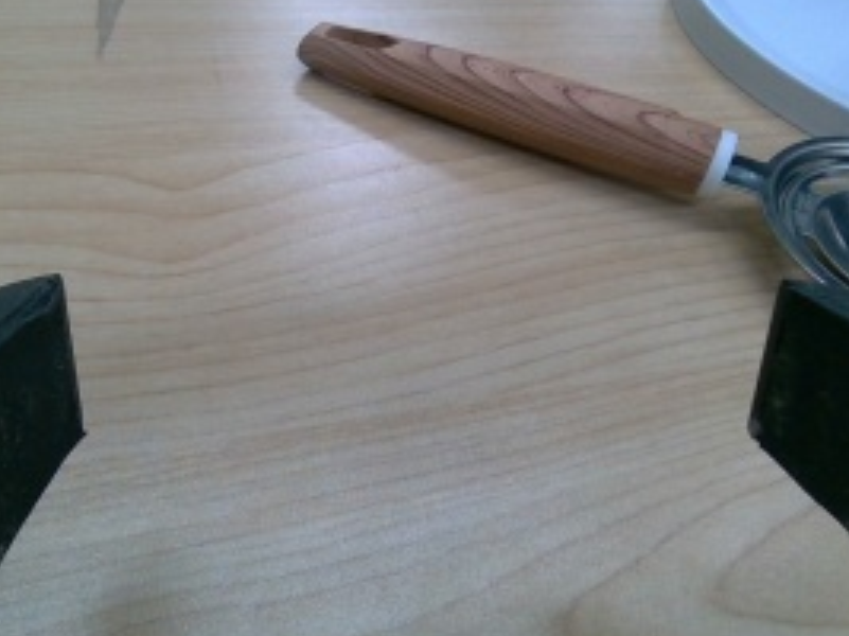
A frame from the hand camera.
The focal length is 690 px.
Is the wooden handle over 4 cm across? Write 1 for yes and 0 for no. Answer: 0
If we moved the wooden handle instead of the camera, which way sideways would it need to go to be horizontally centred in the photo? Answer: left
